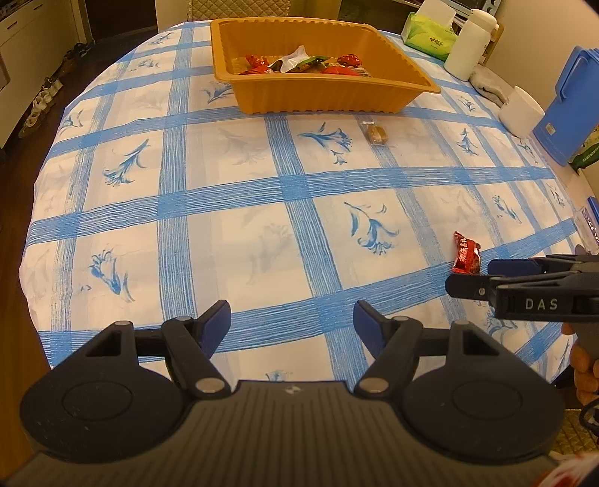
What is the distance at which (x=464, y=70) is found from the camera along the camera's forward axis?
45.9cm

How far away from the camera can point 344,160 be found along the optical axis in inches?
11.11

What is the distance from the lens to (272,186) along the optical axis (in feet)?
0.834

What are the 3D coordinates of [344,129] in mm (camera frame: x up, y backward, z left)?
(126, -307, -61)

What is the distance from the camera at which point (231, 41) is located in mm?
342

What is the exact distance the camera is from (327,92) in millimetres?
282

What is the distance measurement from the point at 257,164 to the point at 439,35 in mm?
603

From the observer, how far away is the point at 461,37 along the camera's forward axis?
0.411 metres

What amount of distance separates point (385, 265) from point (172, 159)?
0.227m

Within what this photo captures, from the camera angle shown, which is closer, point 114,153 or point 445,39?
point 114,153

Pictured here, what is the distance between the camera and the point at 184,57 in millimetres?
361

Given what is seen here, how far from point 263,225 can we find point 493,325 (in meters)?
0.245

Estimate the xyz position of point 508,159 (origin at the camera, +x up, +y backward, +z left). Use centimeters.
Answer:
(13.3, -35.6, -36.8)

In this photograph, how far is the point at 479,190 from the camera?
300 millimetres

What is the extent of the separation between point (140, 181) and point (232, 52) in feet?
0.866

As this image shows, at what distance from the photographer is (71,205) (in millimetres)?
217

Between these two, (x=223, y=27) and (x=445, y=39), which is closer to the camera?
(x=223, y=27)

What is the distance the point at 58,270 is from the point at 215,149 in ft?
0.644

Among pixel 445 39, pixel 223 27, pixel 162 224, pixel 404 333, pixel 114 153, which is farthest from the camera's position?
pixel 445 39

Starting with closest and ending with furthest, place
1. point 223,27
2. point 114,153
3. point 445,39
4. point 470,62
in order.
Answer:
point 114,153 → point 223,27 → point 470,62 → point 445,39

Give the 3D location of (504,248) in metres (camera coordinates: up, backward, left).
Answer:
(-0.013, -0.262, -0.251)

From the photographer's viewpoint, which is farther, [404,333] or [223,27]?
[223,27]

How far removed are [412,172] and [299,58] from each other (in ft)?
0.733
